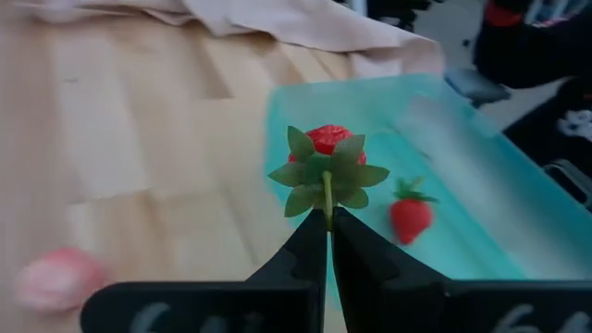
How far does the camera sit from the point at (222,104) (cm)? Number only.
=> 24.2
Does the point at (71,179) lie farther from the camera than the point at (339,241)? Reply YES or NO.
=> YES
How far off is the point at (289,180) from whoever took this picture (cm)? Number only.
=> 12.3
